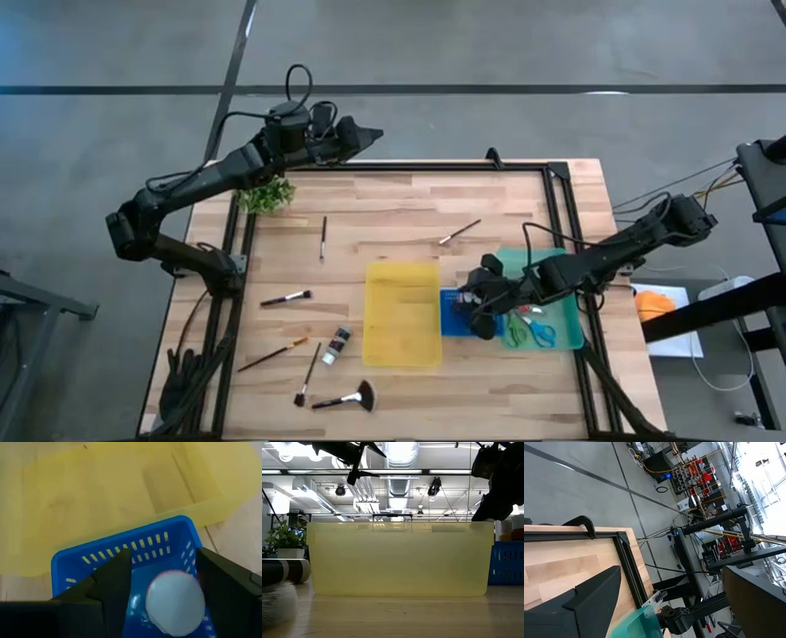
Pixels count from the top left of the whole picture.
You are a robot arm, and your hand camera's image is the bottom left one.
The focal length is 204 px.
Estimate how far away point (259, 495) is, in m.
0.223
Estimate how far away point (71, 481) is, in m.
0.258
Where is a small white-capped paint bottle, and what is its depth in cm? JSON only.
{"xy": [175, 600], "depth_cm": 9.2}
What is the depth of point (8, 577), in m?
0.214
